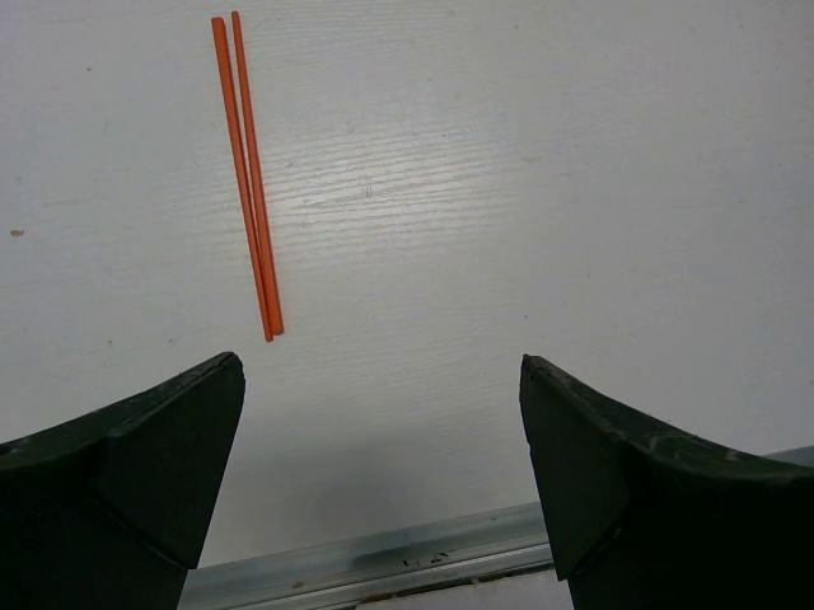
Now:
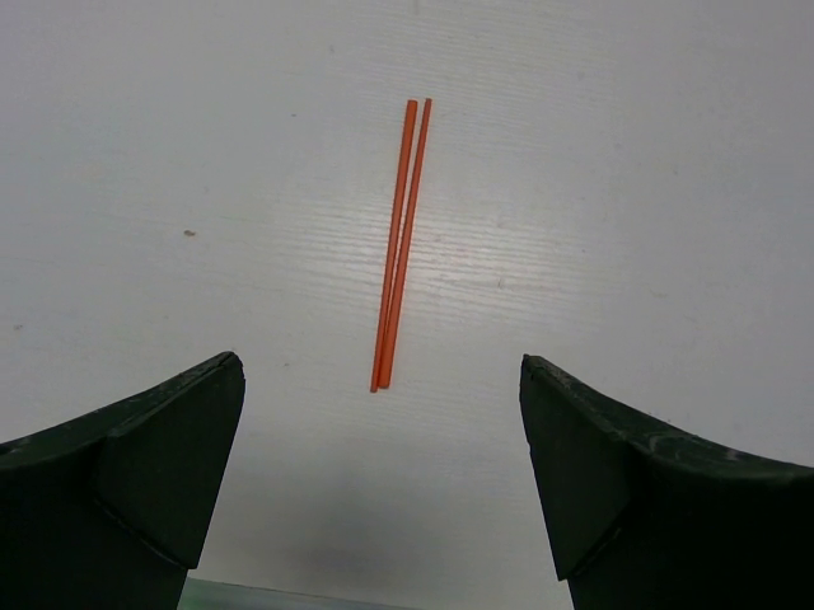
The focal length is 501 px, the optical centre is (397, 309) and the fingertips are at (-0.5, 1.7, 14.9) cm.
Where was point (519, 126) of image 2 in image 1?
[342, 18]
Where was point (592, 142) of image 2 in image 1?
[423, 17]
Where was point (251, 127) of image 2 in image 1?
[45, 94]
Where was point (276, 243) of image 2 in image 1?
[118, 216]
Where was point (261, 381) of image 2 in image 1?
[150, 365]
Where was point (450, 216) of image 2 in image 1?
[296, 136]
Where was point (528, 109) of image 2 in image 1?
out of view
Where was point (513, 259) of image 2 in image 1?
[374, 164]
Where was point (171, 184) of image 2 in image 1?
out of view
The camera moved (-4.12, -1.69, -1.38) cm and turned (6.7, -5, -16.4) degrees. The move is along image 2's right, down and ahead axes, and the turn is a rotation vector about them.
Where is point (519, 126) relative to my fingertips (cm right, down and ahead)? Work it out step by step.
Same point in image 1: (342, 18)
Lens distortion: small
Without the rotation = (342, 18) rotated by (-6.7, 5, 16.4) degrees = (459, 93)
Parallax in x = 459 - 519 = -60 px
Pixels from centre = 459 - 397 = 62 px
Depth = (focal length * move right - pixels from centre * move ahead) / parallax = (501 * (-4.12) - 62 * (-1.38)) / (-60) = (-2064.12 - (-85.56)) / (-60) = -1978.56 / (-60) = 33.0 cm
Right of the camera ≈ 8.1 cm
Down from the camera ≈ -12.2 cm
From the fingertips = (right, down, depth) - fingertips = (8.1, -12.2, 33.0) - (-0.5, 1.7, 14.9) = (8.6, -13.9, 18.1) cm
Between the fingers? no
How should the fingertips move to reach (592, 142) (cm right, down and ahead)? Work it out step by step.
Same point in image 1: (423, 17)
Lens distortion: small
Without the rotation = (423, 17) rotated by (-6.7, 5, 16.4) degrees = (534, 111)
Parallax in x = 534 - 592 = -58 px
Pixels from centre = 534 - 397 = 137 px
Depth = (focal length * move right - pixels from centre * move ahead) / parallax = (501 * (-4.12) - 137 * (-1.38)) / (-58) = (-2064.12 - (-189.06)) / (-58) = -1875.06 / (-58) = 32.3 cm
Right of the camera = (x - centre x) * depth / focal length = (592 - 397) * 32.3 / 501 = 12.6 cm
Down from the camera = (y - centre y) * depth / focal length = (142 - 309) * 32.3 / 501 = -10.8 cm
From the fingertips = (right, down, depth) - fingertips = (12.6, -10.8, 32.3) - (-0.5, 1.7, 14.9) = (13.1, -12.5, 17.4) cm
Between the fingers? no
